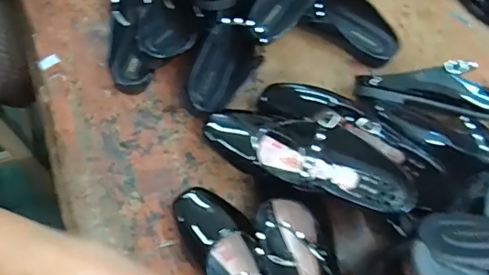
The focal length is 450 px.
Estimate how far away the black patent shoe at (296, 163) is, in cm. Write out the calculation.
Opposite edges: (203, 124), (416, 189)
Physical size parallel to the image plane: about 25.2 cm
Size in the image = sqrt((416 - 203)^2 + (189 - 124)^2) = 223 px
Depth = focal length * physical size / size in the image = 450 * 25.2 / 223 = 50.9 cm
